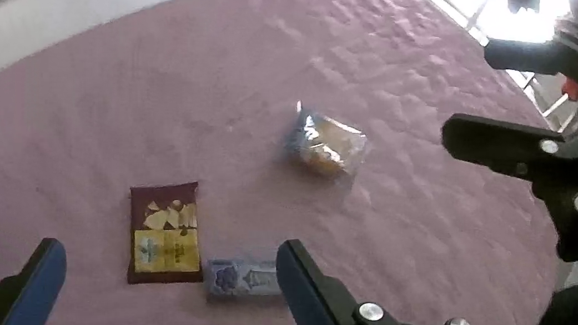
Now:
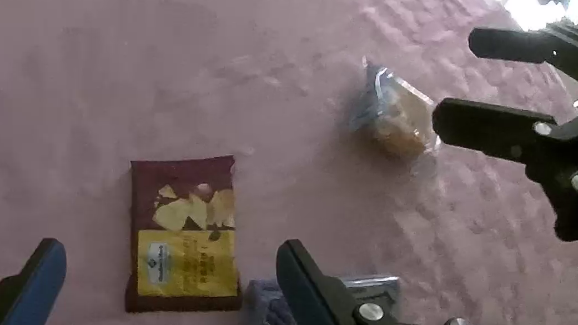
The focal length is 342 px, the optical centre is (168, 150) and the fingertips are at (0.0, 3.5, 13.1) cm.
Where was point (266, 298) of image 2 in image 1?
[214, 269]
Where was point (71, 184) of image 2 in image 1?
[89, 204]
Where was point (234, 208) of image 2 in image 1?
[196, 215]
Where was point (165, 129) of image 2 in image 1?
[153, 165]
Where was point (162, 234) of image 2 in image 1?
[150, 232]
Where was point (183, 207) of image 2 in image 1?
[163, 215]
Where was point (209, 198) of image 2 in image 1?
[180, 209]
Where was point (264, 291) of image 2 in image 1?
[213, 265]
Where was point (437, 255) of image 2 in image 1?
[360, 245]
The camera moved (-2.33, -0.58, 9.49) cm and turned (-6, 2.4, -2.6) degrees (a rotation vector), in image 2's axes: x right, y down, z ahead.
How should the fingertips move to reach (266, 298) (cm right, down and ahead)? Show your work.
Match in image 1: (214, 269)
Lens distortion: too large to triangulate
Estimated depth ≈ 13.4 cm
Right of the camera ≈ 4.2 cm
Down from the camera ≈ 6.4 cm
Offset = (right, down, depth) - fingertips = (4.2, 6.4, 13.4) - (0.0, 3.5, 13.1) = (4.2, 2.9, 0.3) cm
Between the fingers? no
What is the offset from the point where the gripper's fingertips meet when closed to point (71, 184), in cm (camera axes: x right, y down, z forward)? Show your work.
Match in image 1: (89, 204)
Lens distortion: too large to triangulate
Estimated depth ≈ 17.6 cm
Right of the camera ≈ -5.2 cm
Down from the camera ≈ 1.8 cm
Offset = (right, down, depth) - fingertips = (-5.2, 1.8, 17.6) - (0.0, 3.5, 13.1) = (-5.2, -1.7, 4.5) cm
Between the fingers? no
